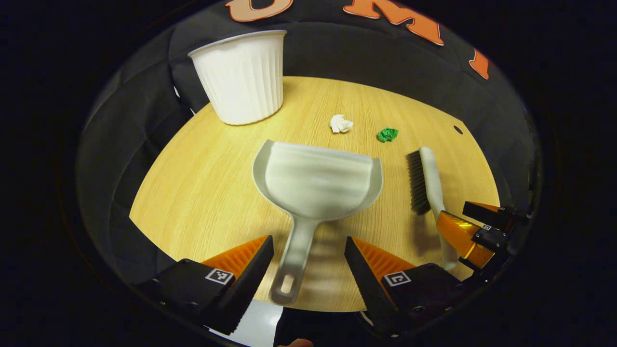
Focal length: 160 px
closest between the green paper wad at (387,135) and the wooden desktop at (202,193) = The wooden desktop.
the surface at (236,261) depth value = 9.0 centimeters.
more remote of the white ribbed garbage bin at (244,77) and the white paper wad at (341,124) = The white paper wad.
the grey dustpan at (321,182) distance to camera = 23.0 centimeters.
